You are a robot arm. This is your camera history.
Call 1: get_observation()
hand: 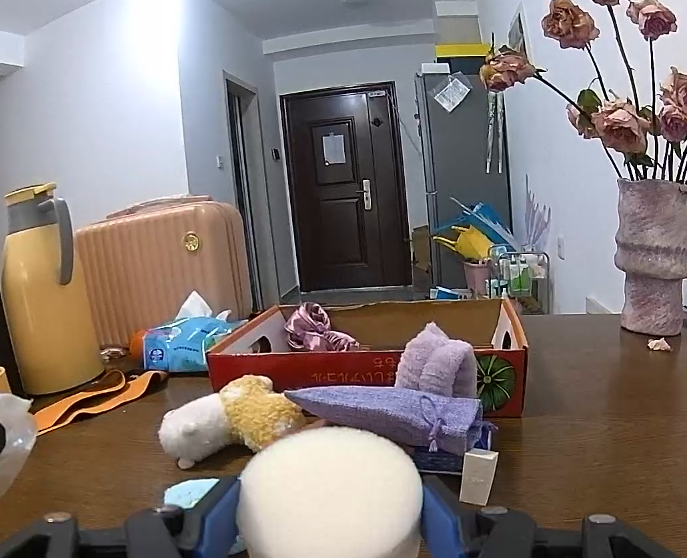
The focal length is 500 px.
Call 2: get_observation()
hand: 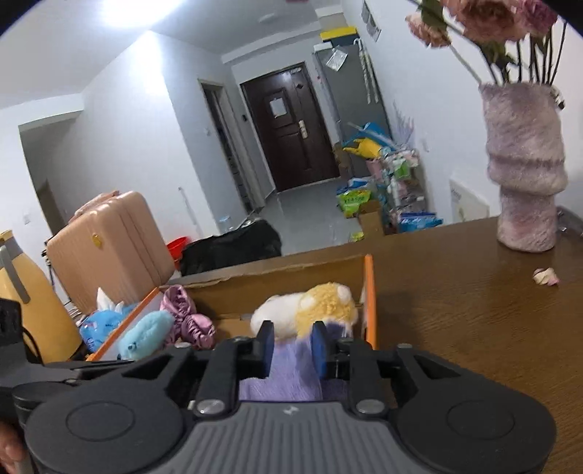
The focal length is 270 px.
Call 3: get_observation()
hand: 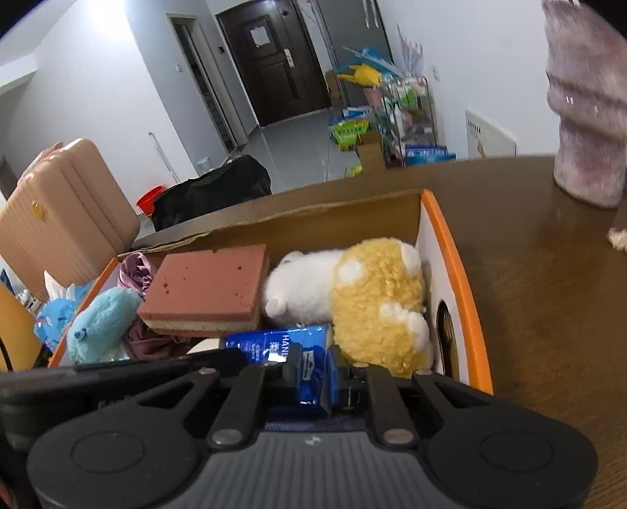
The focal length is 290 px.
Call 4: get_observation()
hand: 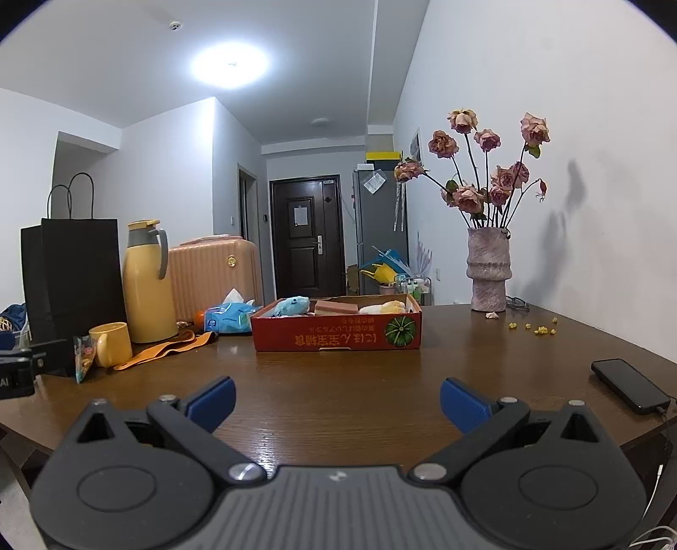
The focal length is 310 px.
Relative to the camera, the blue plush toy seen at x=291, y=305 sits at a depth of 69.5 centimeters.
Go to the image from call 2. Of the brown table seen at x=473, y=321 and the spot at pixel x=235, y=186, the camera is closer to the brown table seen at x=473, y=321.
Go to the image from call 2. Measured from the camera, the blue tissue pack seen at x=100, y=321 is 37.2 centimeters away.
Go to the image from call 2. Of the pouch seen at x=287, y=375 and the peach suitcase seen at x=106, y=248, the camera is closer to the pouch.
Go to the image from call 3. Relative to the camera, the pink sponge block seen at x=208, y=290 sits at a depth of 21.0 centimeters.
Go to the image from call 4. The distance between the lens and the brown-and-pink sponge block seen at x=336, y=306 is 75.6 centimeters.
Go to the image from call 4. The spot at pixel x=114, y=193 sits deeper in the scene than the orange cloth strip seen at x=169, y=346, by 221.5 centimeters.
